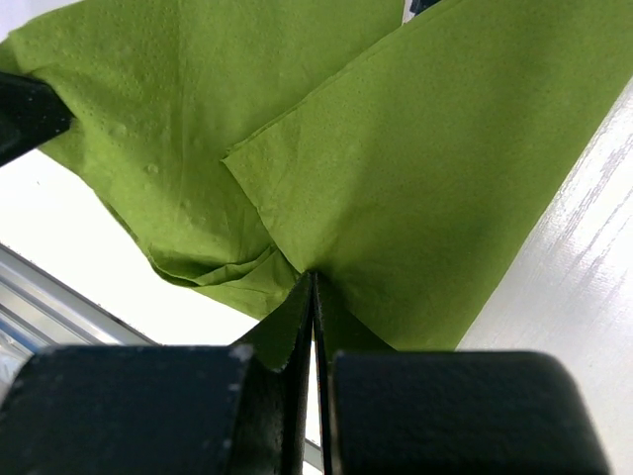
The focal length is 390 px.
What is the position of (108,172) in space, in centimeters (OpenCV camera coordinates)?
(-6.5, -2.0, 11.9)

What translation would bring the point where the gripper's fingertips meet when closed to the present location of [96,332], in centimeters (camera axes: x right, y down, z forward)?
(-13.4, 4.1, 8.8)

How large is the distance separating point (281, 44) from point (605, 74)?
0.087 meters

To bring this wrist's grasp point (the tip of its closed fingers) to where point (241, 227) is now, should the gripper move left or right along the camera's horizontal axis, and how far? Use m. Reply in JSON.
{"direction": "left", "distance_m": 0.025}

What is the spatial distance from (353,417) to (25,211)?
26.4cm

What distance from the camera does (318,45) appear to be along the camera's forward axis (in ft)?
0.381

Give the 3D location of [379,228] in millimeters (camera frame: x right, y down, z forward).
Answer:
(19, -3, 119)

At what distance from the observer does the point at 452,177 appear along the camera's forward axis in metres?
0.106

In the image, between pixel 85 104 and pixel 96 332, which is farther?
pixel 96 332

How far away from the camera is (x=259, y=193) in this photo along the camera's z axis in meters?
0.138

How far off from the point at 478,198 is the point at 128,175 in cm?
10.5

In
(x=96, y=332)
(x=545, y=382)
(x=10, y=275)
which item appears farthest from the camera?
(x=10, y=275)

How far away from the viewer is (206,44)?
0.123m

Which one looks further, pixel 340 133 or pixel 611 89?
pixel 340 133

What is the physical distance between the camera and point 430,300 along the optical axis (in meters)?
0.121

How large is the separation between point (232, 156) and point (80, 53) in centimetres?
5.1

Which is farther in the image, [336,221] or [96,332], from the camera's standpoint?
[96,332]

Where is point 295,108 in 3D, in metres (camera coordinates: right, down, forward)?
(-0.007, -0.041, 0.123)

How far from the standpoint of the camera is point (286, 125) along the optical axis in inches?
4.93

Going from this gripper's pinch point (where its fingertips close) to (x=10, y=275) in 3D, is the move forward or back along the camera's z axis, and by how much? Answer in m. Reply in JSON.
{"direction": "forward", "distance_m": 0.112}

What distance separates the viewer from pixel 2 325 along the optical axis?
0.945 feet

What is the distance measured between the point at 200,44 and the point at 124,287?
142 millimetres

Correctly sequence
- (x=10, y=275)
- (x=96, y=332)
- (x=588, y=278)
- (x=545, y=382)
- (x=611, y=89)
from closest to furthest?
(x=545, y=382) → (x=611, y=89) → (x=588, y=278) → (x=96, y=332) → (x=10, y=275)

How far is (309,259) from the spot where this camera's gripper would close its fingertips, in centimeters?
1.4

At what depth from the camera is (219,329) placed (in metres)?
0.187

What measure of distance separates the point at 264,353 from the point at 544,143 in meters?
0.084

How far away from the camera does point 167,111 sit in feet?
0.396
